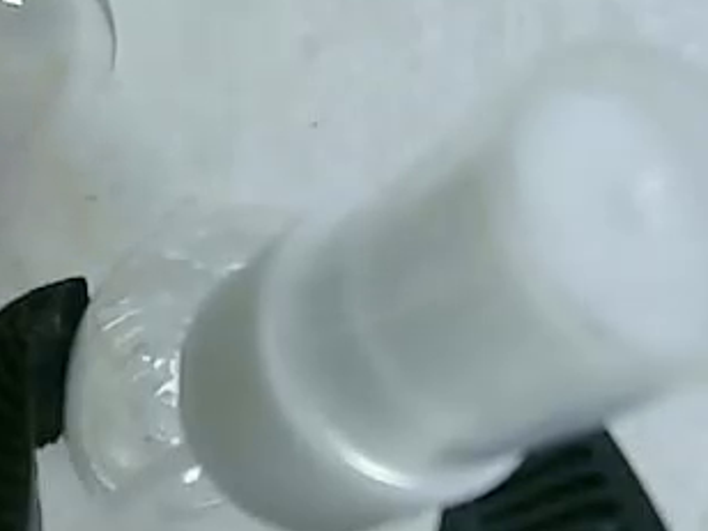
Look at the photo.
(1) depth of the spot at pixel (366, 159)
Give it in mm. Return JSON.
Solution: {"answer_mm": 201}
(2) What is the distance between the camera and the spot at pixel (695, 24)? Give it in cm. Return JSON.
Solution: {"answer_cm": 21.3}
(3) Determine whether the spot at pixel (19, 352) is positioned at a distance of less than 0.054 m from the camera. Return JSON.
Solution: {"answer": false}
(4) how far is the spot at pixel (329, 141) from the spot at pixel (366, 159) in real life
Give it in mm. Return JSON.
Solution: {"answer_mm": 8}
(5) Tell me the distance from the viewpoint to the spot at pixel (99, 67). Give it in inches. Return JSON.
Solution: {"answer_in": 7.7}
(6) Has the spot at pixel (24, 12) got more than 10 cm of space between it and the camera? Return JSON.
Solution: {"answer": true}
